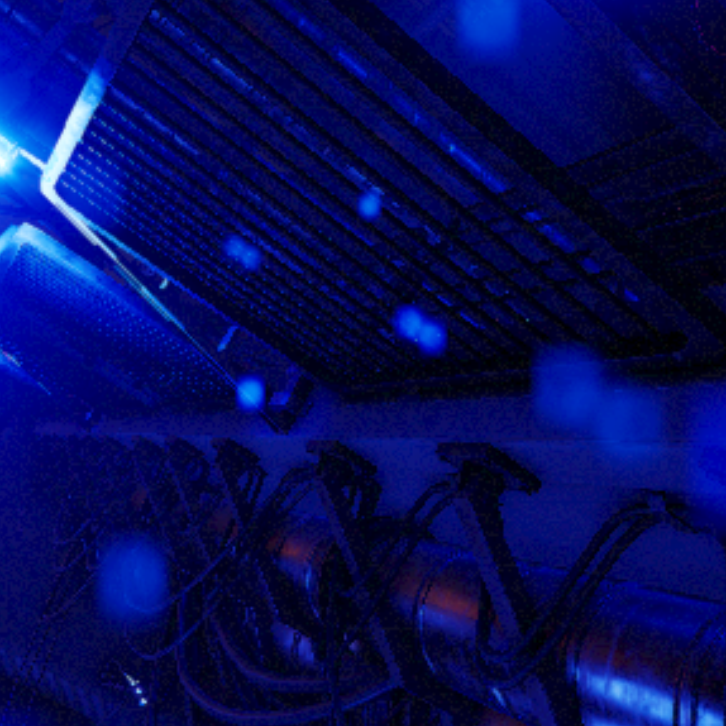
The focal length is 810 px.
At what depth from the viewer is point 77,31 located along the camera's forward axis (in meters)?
9.97

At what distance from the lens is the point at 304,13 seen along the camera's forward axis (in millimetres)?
11471

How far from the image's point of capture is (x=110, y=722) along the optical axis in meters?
20.5

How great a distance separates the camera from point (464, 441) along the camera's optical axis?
12.7 feet

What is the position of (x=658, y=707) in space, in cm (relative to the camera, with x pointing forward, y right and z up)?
(366, 124, -143)

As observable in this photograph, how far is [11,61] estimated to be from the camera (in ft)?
29.1

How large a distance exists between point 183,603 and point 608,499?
759 centimetres

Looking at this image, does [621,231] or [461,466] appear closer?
[621,231]

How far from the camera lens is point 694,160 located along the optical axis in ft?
37.6

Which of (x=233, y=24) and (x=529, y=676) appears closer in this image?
(x=233, y=24)

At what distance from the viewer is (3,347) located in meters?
11.0

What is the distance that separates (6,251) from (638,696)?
16.7 ft

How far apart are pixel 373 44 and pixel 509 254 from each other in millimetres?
981

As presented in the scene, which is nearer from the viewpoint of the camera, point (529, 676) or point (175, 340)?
point (529, 676)

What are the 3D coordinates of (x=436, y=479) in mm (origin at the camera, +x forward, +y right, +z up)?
(5035, 430, -677)

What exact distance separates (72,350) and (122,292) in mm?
3435

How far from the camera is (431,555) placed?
220 inches

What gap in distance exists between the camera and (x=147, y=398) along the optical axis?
914 cm

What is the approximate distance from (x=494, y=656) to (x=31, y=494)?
16364 millimetres

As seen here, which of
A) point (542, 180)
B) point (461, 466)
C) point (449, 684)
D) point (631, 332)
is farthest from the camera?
point (449, 684)

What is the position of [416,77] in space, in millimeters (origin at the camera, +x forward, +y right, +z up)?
(2164, 142, 791)

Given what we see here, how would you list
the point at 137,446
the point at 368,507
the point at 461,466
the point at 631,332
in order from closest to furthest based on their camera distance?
the point at 631,332 → the point at 461,466 → the point at 368,507 → the point at 137,446

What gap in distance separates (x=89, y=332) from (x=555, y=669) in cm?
518
